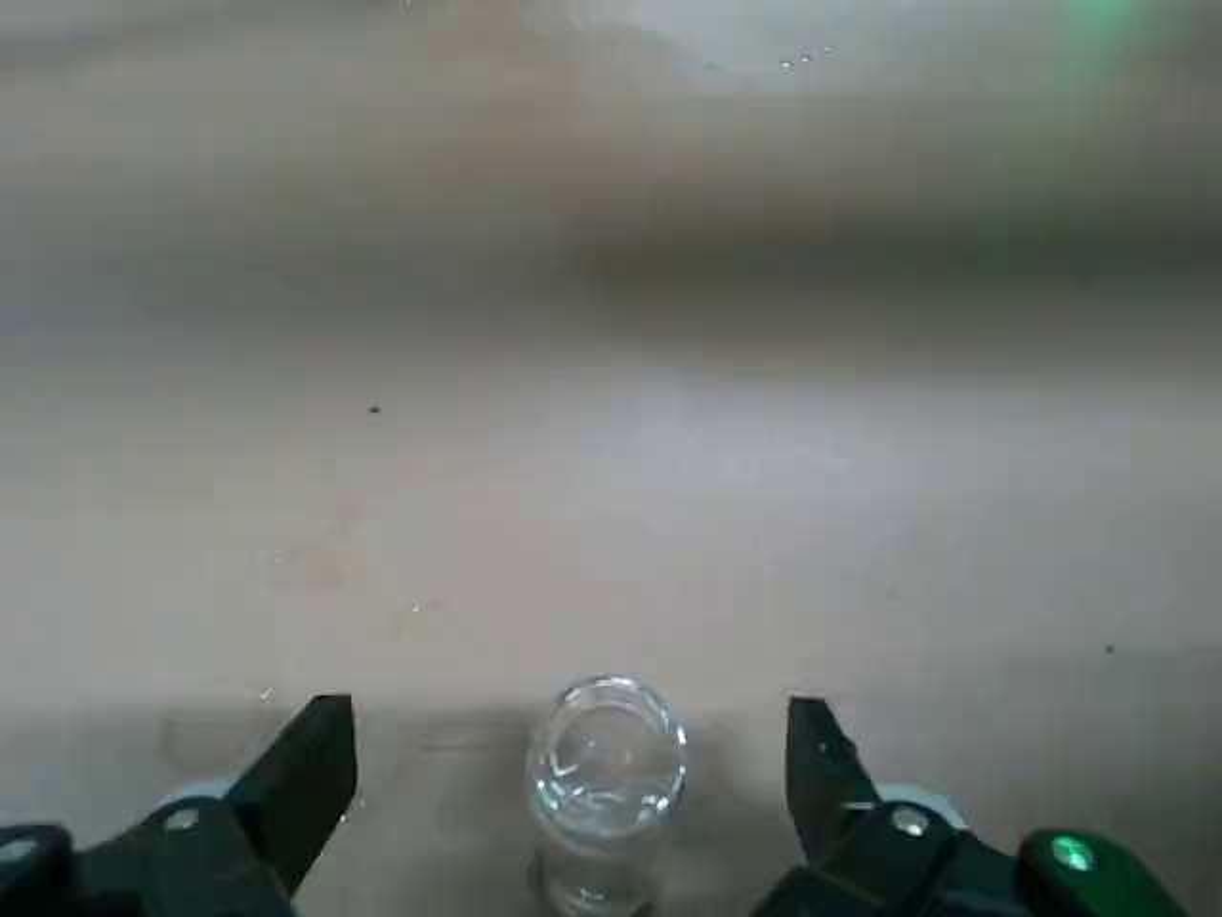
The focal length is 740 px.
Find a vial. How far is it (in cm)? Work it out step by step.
Location: (608, 753)
Edges: (527, 795), (680, 795)
Span in the image = 680 - 527 = 153 px
Real span ≈ 2.5 cm
Depth = focal length · real span / span in the image = 740 · 2.5 / 153 = 12.1 cm
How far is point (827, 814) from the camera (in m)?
0.11
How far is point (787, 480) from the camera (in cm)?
23.3
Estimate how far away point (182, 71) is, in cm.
39.5
